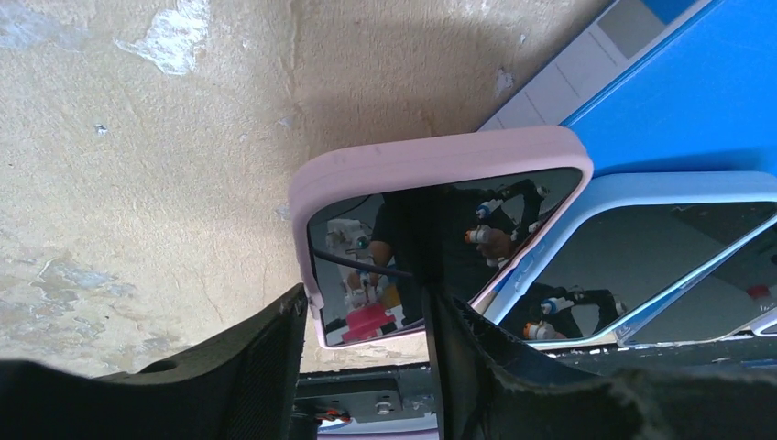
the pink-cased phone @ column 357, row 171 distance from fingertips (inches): 2.7
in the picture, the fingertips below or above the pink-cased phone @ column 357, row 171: below
